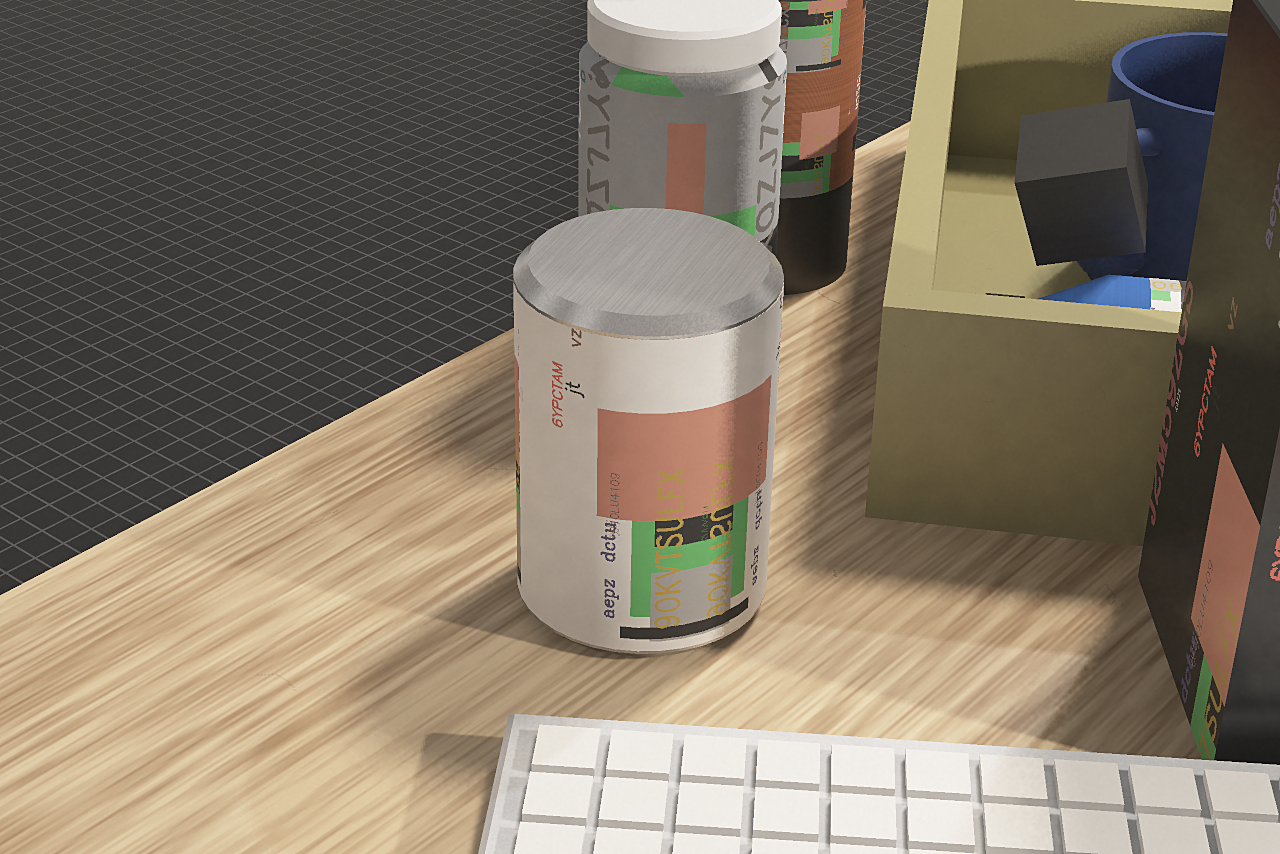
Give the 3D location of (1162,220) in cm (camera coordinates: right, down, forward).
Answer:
(18.8, -7.4, 77.6)

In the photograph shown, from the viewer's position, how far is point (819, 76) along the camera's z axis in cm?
76.8

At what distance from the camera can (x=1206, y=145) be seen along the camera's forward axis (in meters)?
0.76

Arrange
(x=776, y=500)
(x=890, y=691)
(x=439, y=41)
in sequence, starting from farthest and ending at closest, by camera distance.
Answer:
(x=439, y=41) > (x=776, y=500) > (x=890, y=691)

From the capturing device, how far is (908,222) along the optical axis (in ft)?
2.27

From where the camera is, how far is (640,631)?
60.5 centimetres

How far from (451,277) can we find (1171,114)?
1441mm

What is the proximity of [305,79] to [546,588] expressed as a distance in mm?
2070

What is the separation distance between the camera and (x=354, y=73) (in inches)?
102.89

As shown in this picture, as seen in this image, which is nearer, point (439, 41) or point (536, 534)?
point (536, 534)

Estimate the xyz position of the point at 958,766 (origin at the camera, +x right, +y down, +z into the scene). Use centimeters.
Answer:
(8.1, 8.7, 54.9)

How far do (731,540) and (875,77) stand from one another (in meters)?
2.10

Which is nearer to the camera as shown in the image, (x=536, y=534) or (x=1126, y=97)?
(x=536, y=534)

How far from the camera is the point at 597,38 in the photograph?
0.69 m

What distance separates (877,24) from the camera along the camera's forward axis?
279.3 centimetres

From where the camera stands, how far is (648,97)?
0.68m

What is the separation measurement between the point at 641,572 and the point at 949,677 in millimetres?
93
